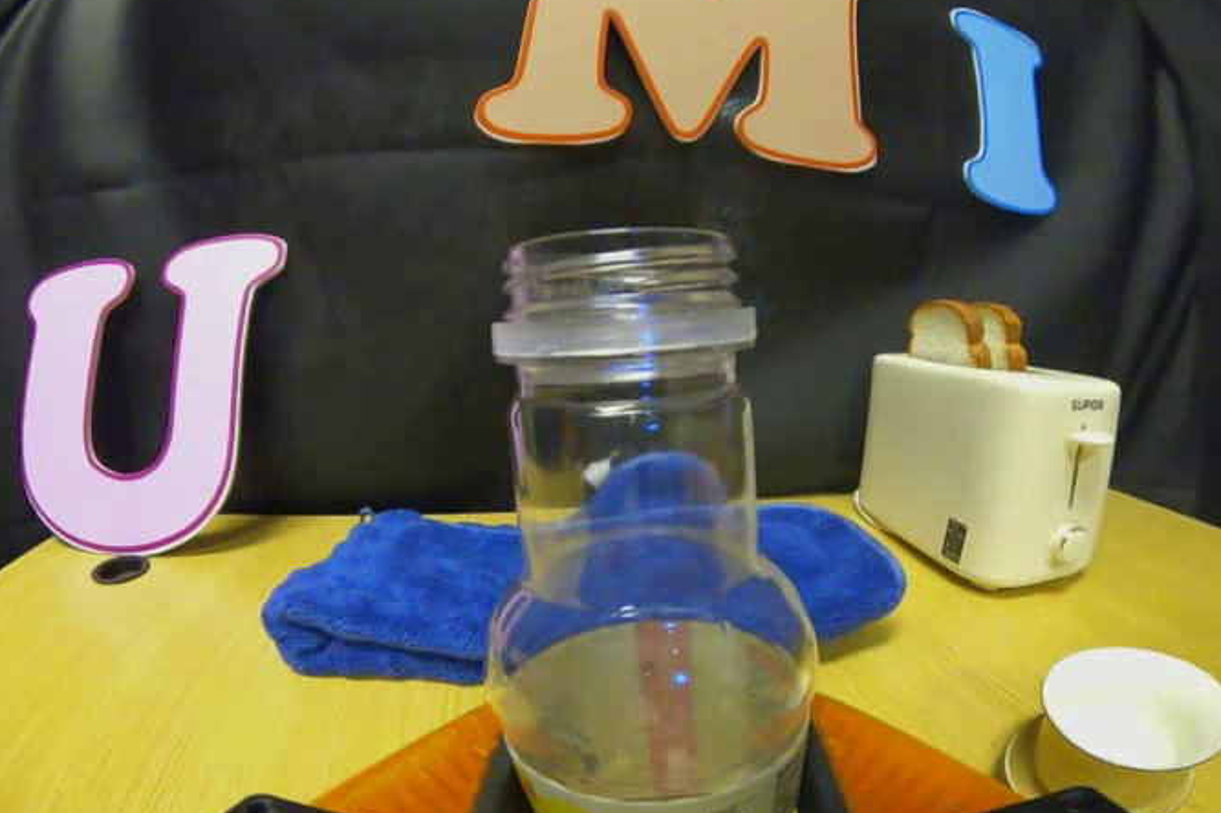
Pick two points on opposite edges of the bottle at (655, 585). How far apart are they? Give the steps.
Physical size ≈ 4.6 cm
Endpoints: (518, 585), (789, 585)
Size in the image = 789 - 518 = 271 px
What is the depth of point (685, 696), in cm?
8.2
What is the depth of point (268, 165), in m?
0.340
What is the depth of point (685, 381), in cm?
8.2
